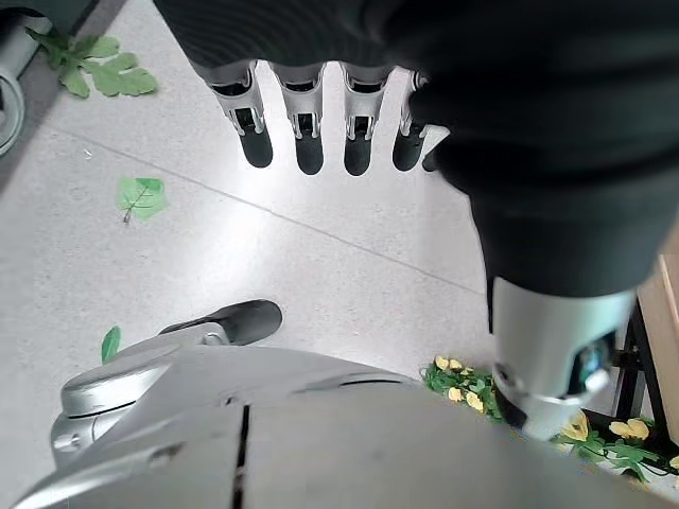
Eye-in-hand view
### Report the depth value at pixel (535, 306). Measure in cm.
6.6 centimetres

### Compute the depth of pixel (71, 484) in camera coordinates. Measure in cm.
6.9 centimetres

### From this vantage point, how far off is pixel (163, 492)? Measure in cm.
6.5 centimetres

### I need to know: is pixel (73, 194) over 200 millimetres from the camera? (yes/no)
Yes

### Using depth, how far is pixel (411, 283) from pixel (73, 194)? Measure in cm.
55.0 centimetres

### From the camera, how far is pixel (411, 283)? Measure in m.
0.599 metres

